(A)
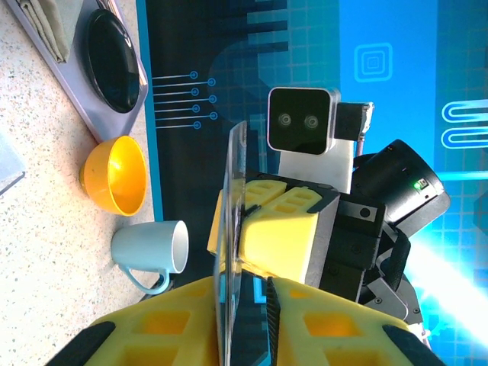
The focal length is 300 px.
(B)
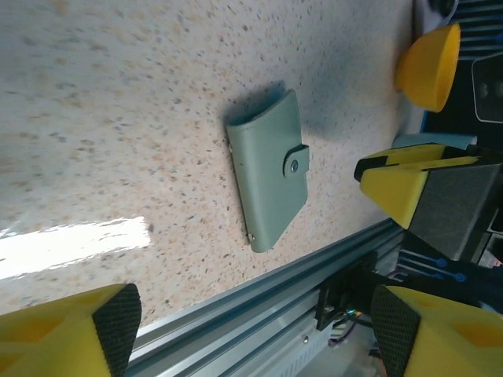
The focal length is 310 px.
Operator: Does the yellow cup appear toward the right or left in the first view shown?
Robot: left
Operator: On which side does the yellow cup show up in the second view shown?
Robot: right
